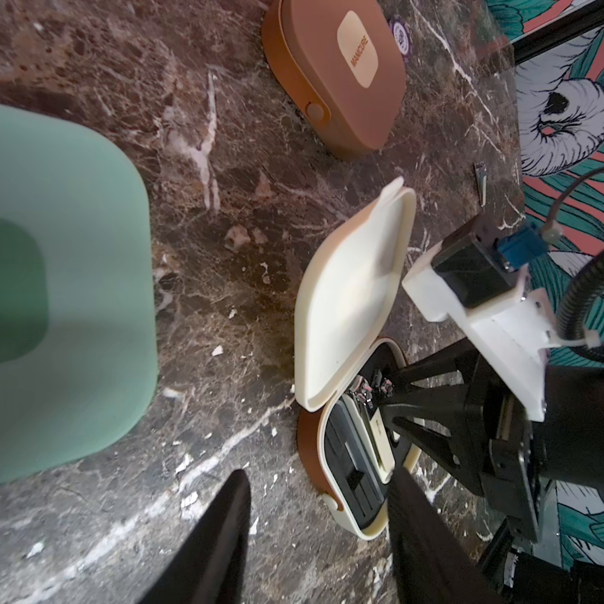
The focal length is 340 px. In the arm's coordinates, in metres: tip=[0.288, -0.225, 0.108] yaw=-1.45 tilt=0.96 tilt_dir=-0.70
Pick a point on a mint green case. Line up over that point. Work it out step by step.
Mint green case: at (1, 349)
Going straight down, the gripper lands at: (174, 427)
Offset right in the picture ≈ -0.064 m
Offset up in the picture ≈ 0.035 m
Picture right, in the arm's axes = (cos(yaw), sin(yaw)) = (cos(-1.45), sin(-1.45)) = (0.121, -0.993)
Picture up, in the arm's axes = (-sin(yaw), cos(yaw)) = (0.993, 0.121)
Move = offset right × picture right + offset up × picture up = -0.064 × (0.121, -0.993) + 0.035 × (0.993, 0.121) = (0.027, 0.068) m
Goal = tip + move = (0.288, -0.225) + (0.027, 0.068) = (0.315, -0.157) m
Length of the move = √(0.027² + 0.068²) = 0.073 m
Lined up already (within 0.02 m)? 0.073 ≥ 0.02, so no
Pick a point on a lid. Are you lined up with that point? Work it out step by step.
Lid: at (326, 296)
Going straight down, the gripper lands at: (174, 427)
Offset right in the picture ≈ 0.034 m
Offset up in the picture ≈ 0.054 m
Picture right, in the arm's axes = (cos(yaw), sin(yaw)) = (cos(-1.45), sin(-1.45)) = (0.121, -0.993)
Picture up, in the arm's axes = (-sin(yaw), cos(yaw)) = (0.993, 0.121)
Move = offset right × picture right + offset up × picture up = 0.034 × (0.121, -0.993) + 0.054 × (0.993, 0.121) = (0.058, -0.027) m
Goal = tip + move = (0.288, -0.225) + (0.058, -0.027) = (0.346, -0.252) m
Length of the move = √(0.058² + (-0.027)²) = 0.064 m
Lined up (within 0.02 m)? 0.064 ≥ 0.02, so no
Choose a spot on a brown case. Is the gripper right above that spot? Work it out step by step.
Brown case: at (333, 55)
Going straight down, the gripper lands at: (174, 427)
Offset right in the picture ≈ 0.076 m
Offset up in the picture ≈ 0.204 m
Picture right, in the arm's axes = (cos(yaw), sin(yaw)) = (cos(-1.45), sin(-1.45)) = (0.121, -0.993)
Picture up, in the arm's axes = (-sin(yaw), cos(yaw)) = (0.993, 0.121)
Move = offset right × picture right + offset up × picture up = 0.076 × (0.121, -0.993) + 0.204 × (0.993, 0.121) = (0.212, -0.051) m
Goal = tip + move = (0.288, -0.225) + (0.212, -0.051) = (0.500, -0.276) m
Length of the move = √(0.212² + (-0.051)²) = 0.218 m
Lined up (within 0.02 m)? 0.218 ≥ 0.02, so no
